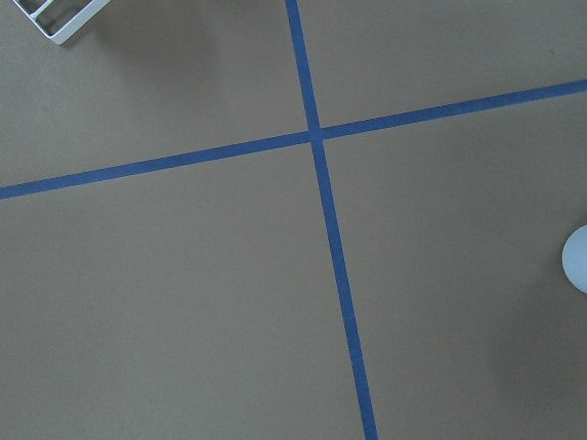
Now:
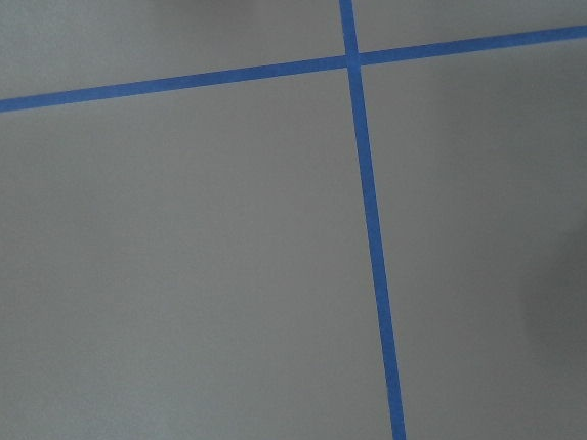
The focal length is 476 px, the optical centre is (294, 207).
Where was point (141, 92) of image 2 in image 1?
[122, 175]
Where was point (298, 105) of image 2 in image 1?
[268, 179]
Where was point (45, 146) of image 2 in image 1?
[34, 230]
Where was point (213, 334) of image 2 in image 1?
[199, 399]
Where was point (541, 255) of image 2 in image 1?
[503, 307]
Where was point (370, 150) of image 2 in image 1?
[337, 217]
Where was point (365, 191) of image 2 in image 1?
[334, 256]
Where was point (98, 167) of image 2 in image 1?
[85, 247]
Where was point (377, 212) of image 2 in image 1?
[347, 274]
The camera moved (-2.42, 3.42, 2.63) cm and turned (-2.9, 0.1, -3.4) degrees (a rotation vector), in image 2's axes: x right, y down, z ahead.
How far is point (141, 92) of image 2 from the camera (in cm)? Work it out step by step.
Same point in image 1: (122, 175)
Lens distortion: small
Corrected for the turn = (122, 175) rotated by (2.9, -0.1, 3.4) degrees = (123, 140)
Shift in y = 140 - 92 = 48 px
Pixels from centre = 140 - 207 = -67 px
Depth = (focal length * move down - pixels from centre * move ahead) / shift = (476 * 3.42 - (-67) * 2.63) / 48 = (1627.92 - (-176.21)) / 48 = 1804.13 / 48 = 37.6 cm
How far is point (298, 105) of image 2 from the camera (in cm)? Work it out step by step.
Same point in image 1: (268, 179)
Lens distortion: small
Corrected for the turn = (268, 179) rotated by (2.9, -0.1, 3.4) degrees = (269, 153)
Shift in y = 153 - 105 = 48 px
Pixels from centre = 153 - 207 = -54 px
Depth = (focal length * move down - pixels from centre * move ahead) / shift = (476 * 3.42 - (-54) * 2.63) / 48 = (1627.92 - (-142.02)) / 48 = 1769.94 / 48 = 36.9 cm
